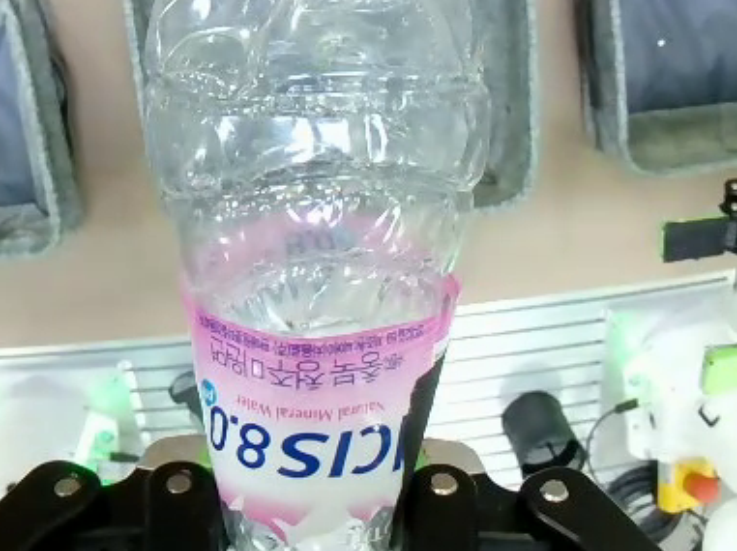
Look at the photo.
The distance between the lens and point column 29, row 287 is 60.4 centimetres.
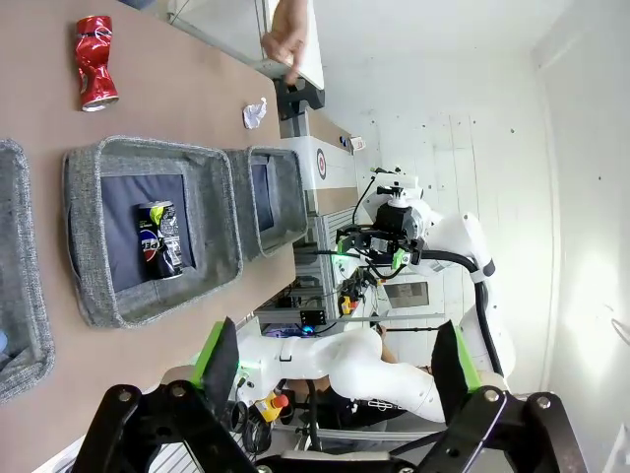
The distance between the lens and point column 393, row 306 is 298.7 centimetres.
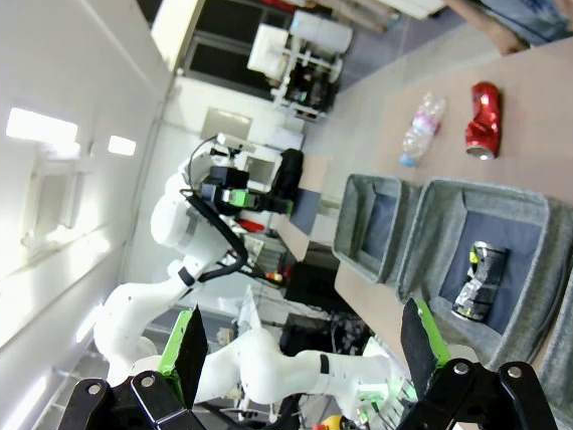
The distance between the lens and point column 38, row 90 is 196.4 centimetres.
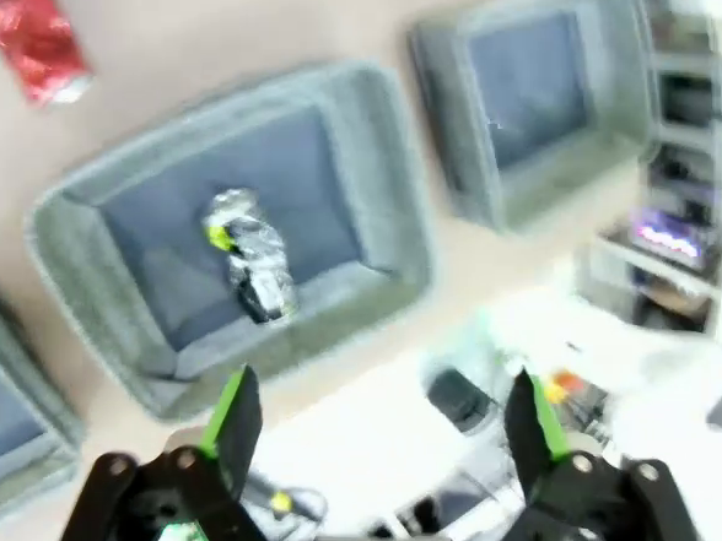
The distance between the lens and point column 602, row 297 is 208.9 centimetres.
